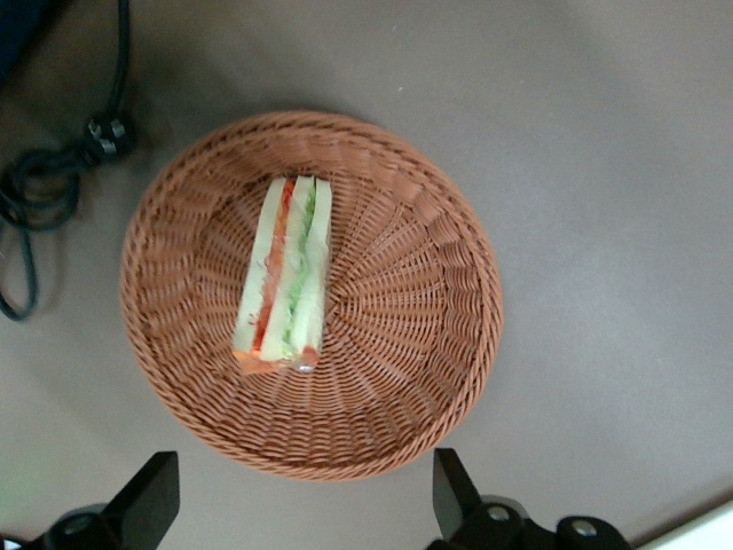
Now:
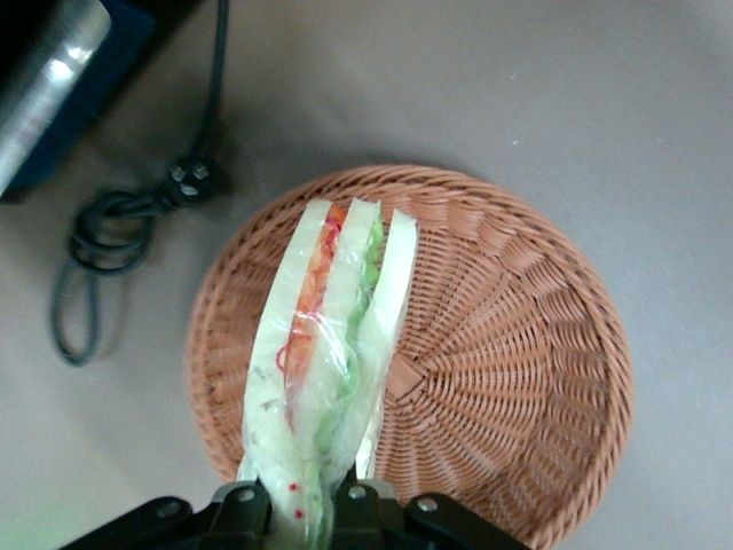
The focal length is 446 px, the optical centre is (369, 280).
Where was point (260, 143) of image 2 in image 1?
[172, 99]
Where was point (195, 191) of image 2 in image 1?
[114, 147]
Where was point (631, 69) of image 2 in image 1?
[494, 18]
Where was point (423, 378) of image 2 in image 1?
[335, 303]
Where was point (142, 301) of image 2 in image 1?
[77, 255]
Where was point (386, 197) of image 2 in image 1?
[284, 141]
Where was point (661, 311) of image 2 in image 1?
[532, 231]
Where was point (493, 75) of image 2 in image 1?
[376, 26]
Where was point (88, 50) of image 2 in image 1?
out of view
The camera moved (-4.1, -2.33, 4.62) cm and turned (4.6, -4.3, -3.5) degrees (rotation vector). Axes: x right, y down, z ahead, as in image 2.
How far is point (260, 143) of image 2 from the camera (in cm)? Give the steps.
In image 1: (172, 99)
Lens distortion: small
Without the rotation = (172, 99) rotated by (-4.6, 4.3, 3.5) degrees = (225, 134)
Parallax in x = 225 - 260 = -35 px
Pixels from centre = 225 - 369 = -144 px
Depth = (focal length · move right - pixels from centre · move ahead) / parallax = (446 · (-4.1) - (-144) · 4.62) / (-35) = (-1828.6 - (-665.28)) / (-35) = -1163.32 / (-35) = 33.2 cm
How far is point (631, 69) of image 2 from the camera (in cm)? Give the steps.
In image 1: (494, 18)
Lens distortion: small
Without the rotation = (494, 18) rotated by (-4.6, 4.3, 3.5) degrees = (539, 67)
Parallax in x = 539 - 631 = -92 px
Pixels from centre = 539 - 369 = 170 px
Depth = (focal length · move right - pixels from centre · move ahead) / parallax = (446 · (-4.1) - 170 · 4.62) / (-92) = (-1828.6 - 785.4) / (-92) = -2614 / (-92) = 28.4 cm
